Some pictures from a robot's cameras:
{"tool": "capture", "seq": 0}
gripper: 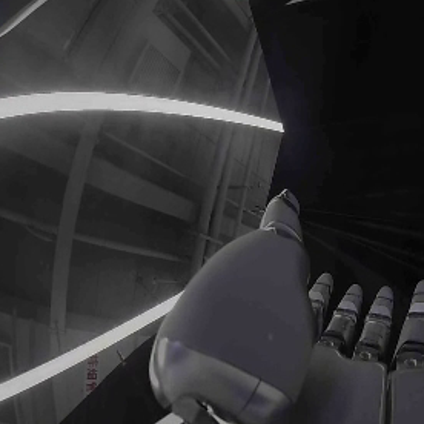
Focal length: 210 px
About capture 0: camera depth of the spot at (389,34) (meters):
0.67
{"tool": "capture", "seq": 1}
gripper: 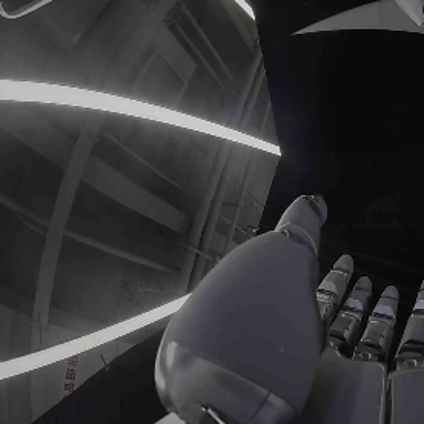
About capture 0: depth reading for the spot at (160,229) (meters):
2.43
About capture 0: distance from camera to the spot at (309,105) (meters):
1.32
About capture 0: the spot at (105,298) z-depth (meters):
2.23
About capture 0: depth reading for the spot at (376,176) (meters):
0.92
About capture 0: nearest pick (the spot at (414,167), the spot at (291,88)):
spot at (414,167)
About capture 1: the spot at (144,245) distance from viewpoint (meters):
2.34
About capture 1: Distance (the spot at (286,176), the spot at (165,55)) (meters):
1.50
